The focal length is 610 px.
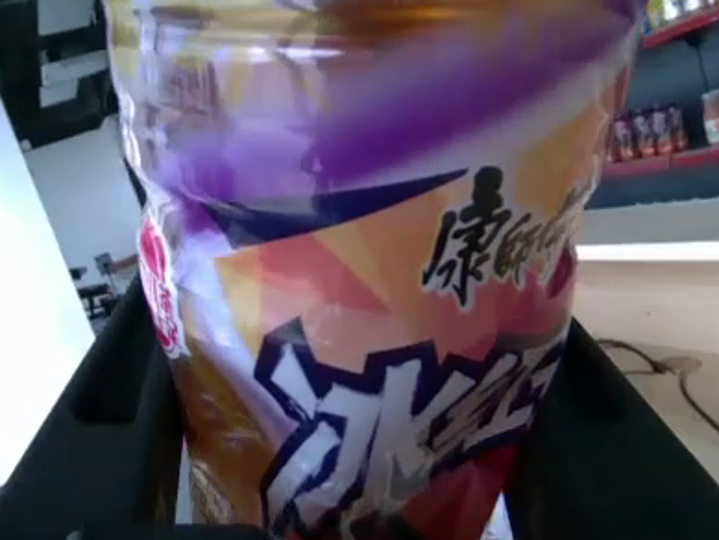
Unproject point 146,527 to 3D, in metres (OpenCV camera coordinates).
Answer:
(-0.022, 0.027, 0.060)

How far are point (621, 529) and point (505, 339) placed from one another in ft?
0.078

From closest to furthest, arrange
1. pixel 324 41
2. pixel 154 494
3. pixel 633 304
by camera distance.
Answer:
1. pixel 324 41
2. pixel 154 494
3. pixel 633 304

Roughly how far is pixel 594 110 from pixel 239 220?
0.040m

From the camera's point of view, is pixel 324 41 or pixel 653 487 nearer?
pixel 324 41

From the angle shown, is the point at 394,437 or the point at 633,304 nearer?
the point at 394,437

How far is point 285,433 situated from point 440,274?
1.10 inches

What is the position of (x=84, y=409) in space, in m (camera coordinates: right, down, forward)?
(-0.038, 0.019, 0.078)

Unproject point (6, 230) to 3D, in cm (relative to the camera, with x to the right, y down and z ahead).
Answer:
(-133.8, -14.9, 210.7)

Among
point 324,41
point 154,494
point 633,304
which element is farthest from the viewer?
point 633,304

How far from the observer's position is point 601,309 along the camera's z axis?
33.81 inches

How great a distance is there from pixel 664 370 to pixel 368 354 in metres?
0.748

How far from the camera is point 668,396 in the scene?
66.8 centimetres

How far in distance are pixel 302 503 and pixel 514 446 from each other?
0.101ft

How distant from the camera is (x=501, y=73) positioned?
0.190 ft

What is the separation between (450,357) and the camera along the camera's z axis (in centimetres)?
7.1

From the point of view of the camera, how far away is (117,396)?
0.081m

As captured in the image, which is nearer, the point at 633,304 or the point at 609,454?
the point at 609,454

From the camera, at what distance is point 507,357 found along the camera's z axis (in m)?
0.076

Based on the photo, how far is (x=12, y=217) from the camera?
2113 millimetres

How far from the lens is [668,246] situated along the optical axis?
23.69 inches

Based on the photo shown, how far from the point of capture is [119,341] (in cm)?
8.9
